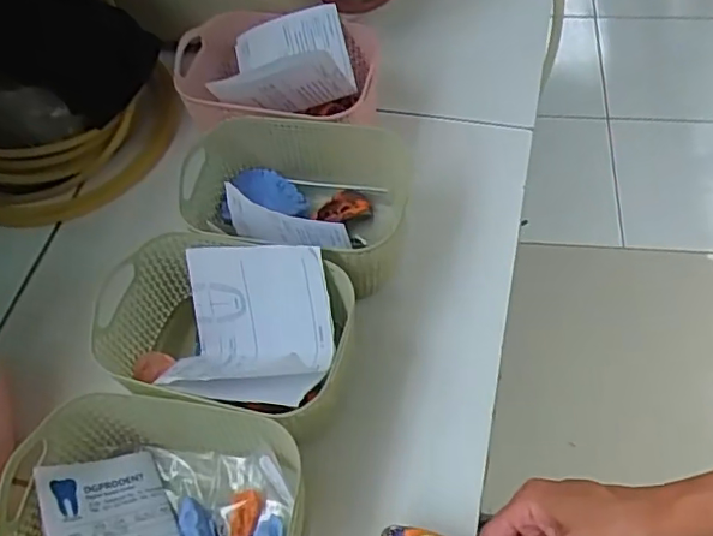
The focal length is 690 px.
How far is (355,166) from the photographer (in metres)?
0.581

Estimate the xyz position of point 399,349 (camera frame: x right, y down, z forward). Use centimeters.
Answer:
(3.4, 6.4, 54.4)

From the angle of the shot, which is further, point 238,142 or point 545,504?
point 238,142

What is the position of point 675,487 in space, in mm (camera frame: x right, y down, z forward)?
(181, 124, 391)

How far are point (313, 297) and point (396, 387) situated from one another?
0.107m

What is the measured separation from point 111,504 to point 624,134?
1682 millimetres

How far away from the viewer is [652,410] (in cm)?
157.8

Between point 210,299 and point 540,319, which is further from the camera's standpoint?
point 540,319

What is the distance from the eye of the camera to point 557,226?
2023 mm

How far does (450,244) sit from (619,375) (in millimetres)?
1164

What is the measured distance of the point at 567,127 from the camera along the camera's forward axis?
1.782m

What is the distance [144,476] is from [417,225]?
281 millimetres

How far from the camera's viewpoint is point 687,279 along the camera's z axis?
1.538 m

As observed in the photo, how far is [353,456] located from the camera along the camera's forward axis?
50.2 cm

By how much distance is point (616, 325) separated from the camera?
1.563m

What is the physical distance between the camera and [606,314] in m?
1.560

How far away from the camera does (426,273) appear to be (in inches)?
22.14

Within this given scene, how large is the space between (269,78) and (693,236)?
1.891 metres

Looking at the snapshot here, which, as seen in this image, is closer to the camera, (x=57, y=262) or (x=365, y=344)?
(x=365, y=344)

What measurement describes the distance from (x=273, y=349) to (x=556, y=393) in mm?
1229

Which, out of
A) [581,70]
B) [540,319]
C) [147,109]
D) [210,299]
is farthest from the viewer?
[581,70]

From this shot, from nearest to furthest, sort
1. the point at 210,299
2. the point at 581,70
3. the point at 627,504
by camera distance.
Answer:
the point at 627,504 → the point at 210,299 → the point at 581,70

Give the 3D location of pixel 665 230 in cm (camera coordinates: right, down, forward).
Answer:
(92.2, -11.3, 205.4)
